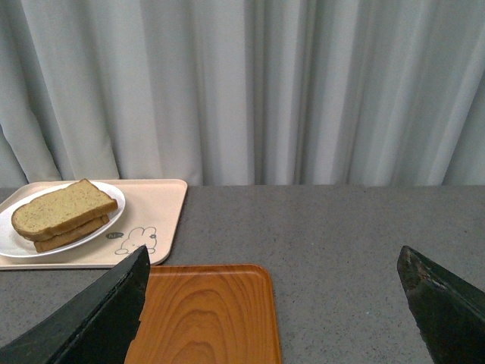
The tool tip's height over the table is 0.281 m.
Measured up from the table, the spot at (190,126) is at 0.148 m.
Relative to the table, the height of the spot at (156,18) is 0.352 m.
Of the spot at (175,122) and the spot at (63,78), the spot at (63,78) is higher.
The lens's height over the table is 0.350 m.
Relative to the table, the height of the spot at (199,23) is 0.342 m.
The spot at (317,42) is 0.306 m above the table.
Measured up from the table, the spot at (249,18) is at 0.350 m.
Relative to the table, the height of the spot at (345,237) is 0.000 m.
